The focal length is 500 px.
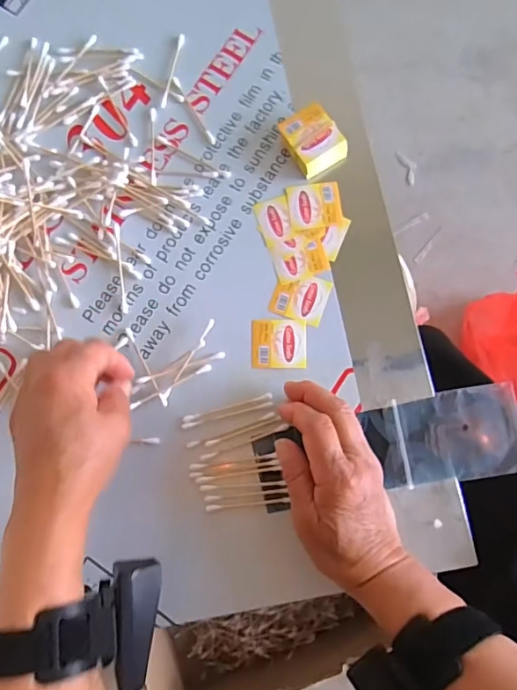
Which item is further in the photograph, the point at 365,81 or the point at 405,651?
the point at 365,81

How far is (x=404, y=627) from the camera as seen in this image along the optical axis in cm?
30.1

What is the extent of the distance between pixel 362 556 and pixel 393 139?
31.57 inches

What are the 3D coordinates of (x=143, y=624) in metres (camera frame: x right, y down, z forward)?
(-0.071, 0.172, 0.305)

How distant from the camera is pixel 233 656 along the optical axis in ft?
2.428

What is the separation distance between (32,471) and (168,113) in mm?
317

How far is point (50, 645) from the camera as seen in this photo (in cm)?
26.0

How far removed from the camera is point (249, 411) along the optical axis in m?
0.391

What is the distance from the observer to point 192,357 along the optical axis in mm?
395

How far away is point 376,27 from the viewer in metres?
0.946

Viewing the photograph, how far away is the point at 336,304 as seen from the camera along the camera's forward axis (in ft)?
1.323

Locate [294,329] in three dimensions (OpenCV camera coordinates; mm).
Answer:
(29, -12, 401)

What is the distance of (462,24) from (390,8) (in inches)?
5.52

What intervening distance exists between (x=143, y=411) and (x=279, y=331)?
124mm

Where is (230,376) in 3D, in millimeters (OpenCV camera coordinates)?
(-22, 25, 398)

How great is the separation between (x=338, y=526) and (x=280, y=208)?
0.835ft

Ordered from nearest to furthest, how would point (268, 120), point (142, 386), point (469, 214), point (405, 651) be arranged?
1. point (405, 651)
2. point (142, 386)
3. point (268, 120)
4. point (469, 214)

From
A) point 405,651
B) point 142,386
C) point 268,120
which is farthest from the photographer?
point 268,120

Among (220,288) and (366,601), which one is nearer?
(366,601)

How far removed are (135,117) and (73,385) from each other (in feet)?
0.860

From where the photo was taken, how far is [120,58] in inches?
17.56

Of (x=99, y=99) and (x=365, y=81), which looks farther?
(x=365, y=81)

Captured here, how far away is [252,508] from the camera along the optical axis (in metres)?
0.379
